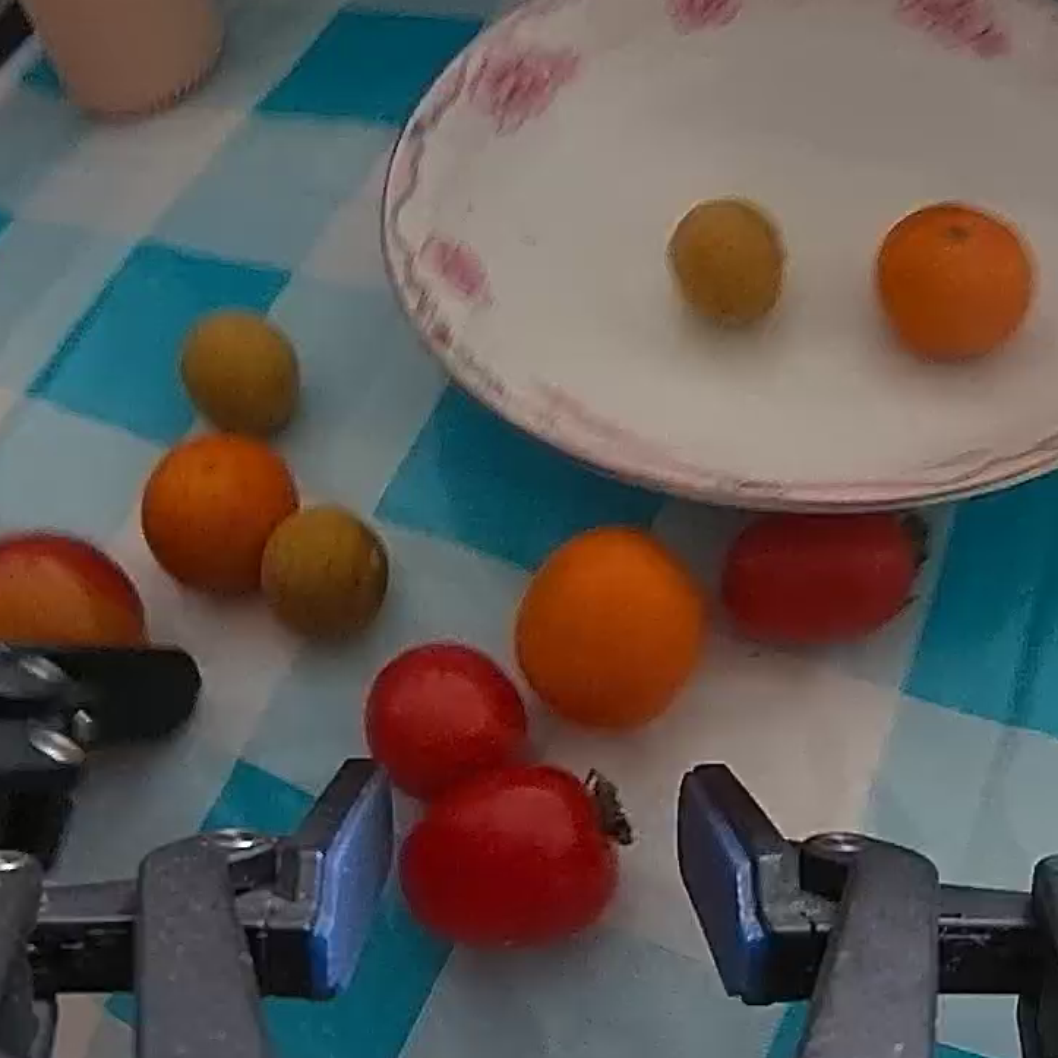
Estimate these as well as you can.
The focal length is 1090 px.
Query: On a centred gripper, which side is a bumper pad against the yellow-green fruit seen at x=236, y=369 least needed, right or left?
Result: right
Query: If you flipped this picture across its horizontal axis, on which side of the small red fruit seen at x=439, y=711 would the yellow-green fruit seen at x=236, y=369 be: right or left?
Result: left
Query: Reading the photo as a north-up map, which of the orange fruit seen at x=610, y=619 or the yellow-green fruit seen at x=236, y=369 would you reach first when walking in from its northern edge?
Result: the yellow-green fruit
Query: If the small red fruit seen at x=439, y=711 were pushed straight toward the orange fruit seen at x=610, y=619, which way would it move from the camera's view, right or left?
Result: right
